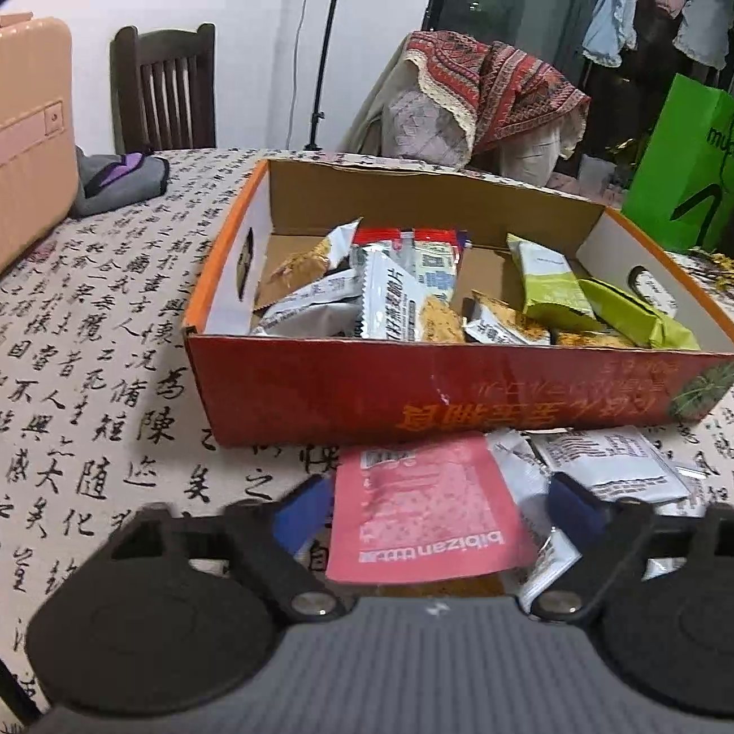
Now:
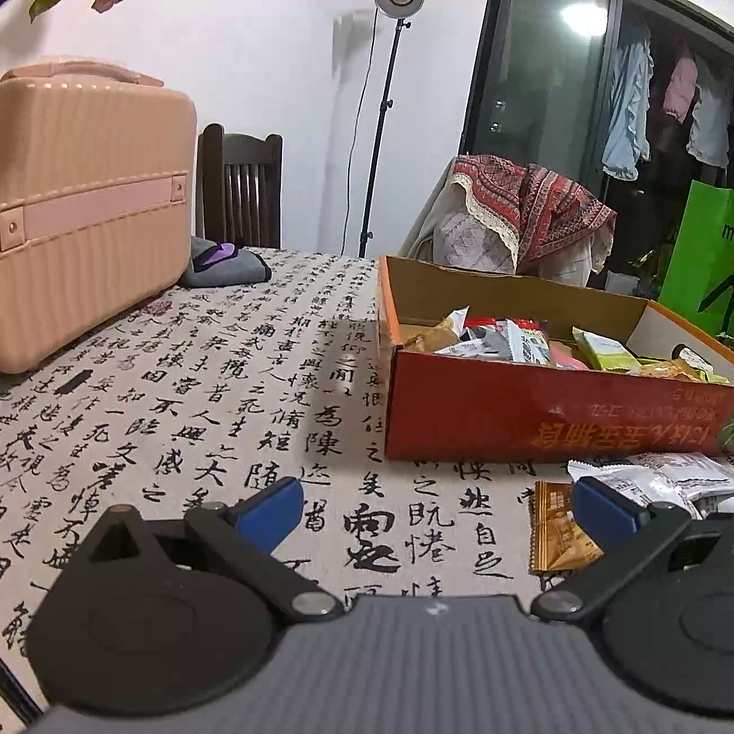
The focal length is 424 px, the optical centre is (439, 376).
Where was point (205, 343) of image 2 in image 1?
[72, 294]
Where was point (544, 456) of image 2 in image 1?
[419, 438]
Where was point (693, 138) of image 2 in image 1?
[680, 34]
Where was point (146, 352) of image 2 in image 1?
[18, 317]
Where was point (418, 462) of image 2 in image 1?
[256, 448]
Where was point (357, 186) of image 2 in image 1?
[306, 66]
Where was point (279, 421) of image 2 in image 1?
[118, 399]
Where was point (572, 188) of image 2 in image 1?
[541, 68]
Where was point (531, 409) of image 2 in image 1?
[386, 393]
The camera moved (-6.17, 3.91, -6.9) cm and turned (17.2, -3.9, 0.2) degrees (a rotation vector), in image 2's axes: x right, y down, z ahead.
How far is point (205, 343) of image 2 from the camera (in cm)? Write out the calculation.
In image 1: (72, 294)
Lens distortion: too large to triangulate
Estimated depth ≈ 31.8 cm
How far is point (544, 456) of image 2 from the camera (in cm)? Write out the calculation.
In image 1: (419, 438)
Lens distortion: small
With the camera's turn undone = (419, 438) rotated by (-17.2, 3.9, -0.2) degrees = (448, 578)
Shift in y = 578 - 456 = 122 px
Pixels from centre = 578 - 376 = 202 px
Depth = (focal length × move down - pixels from centre × move ahead) / shift = (424 × 3.91 - 202 × (-6.9)) / 122 = (1657.84 - (-1393.8)) / 122 = 3051.64 / 122 = 25.0 cm
